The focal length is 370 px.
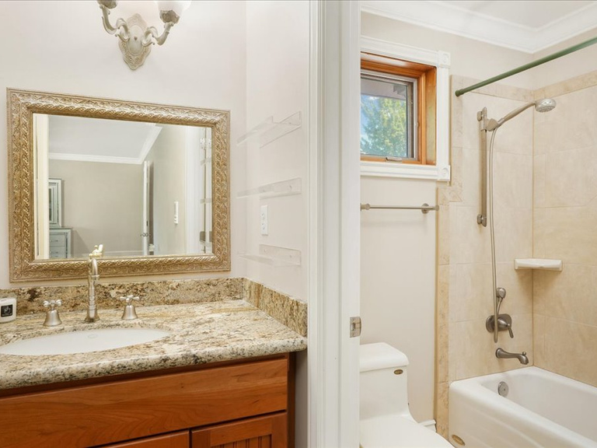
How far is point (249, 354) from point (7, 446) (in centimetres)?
62

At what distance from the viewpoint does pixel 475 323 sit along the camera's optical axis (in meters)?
2.27

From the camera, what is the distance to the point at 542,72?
2420mm

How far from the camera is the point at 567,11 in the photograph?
7.35ft

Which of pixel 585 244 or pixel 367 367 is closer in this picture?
pixel 367 367

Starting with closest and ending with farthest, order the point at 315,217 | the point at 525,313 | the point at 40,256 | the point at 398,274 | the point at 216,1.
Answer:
the point at 315,217 < the point at 40,256 < the point at 216,1 < the point at 398,274 < the point at 525,313

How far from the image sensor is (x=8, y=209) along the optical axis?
4.25 ft

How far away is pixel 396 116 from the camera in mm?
2176

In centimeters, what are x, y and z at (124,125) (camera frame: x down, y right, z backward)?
(-41, -72, -148)

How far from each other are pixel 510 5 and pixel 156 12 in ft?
6.14

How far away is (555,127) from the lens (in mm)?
2350

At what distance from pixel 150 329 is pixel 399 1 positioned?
2.00 meters

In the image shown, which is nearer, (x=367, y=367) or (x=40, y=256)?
(x=40, y=256)

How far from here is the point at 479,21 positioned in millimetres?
2243

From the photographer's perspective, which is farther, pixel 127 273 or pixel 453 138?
pixel 453 138

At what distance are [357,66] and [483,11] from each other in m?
1.53

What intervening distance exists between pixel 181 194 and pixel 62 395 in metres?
0.90

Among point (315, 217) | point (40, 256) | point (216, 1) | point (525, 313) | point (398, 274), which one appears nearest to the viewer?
point (315, 217)

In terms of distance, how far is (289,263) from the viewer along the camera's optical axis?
1243mm

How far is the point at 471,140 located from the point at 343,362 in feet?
5.46

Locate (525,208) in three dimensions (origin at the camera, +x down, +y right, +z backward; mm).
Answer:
(-92, 1366, -2441)

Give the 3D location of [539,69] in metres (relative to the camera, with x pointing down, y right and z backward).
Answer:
(-0.93, 1.45, -2.43)

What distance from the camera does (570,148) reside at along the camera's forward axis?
7.50ft
